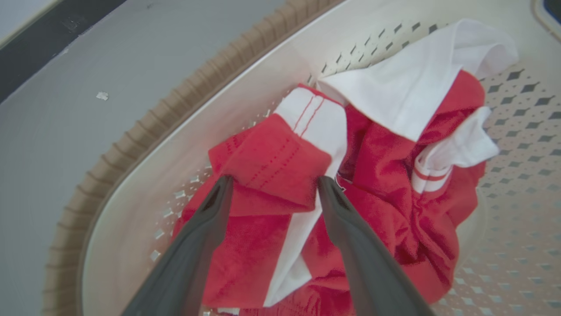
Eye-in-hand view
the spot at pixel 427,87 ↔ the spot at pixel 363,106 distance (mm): 41
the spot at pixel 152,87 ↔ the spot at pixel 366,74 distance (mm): 252
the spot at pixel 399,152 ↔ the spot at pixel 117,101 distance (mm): 315
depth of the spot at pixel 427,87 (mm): 130
